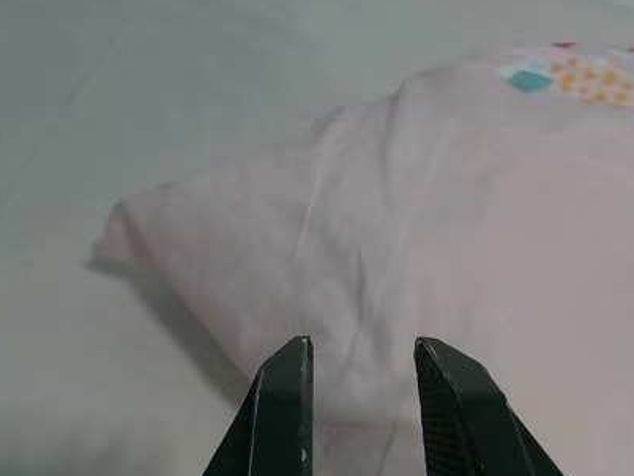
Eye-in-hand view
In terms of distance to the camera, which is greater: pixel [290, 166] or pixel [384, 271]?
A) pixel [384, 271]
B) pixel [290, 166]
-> B
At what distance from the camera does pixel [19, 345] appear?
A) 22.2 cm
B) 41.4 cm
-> B
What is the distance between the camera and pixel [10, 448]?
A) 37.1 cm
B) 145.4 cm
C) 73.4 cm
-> A
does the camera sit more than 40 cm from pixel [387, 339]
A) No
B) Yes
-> A
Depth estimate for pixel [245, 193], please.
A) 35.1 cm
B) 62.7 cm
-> A
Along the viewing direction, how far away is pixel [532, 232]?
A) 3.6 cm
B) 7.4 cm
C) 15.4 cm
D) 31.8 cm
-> D
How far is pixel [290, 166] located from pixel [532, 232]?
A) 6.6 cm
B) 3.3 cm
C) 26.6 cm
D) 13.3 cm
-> D
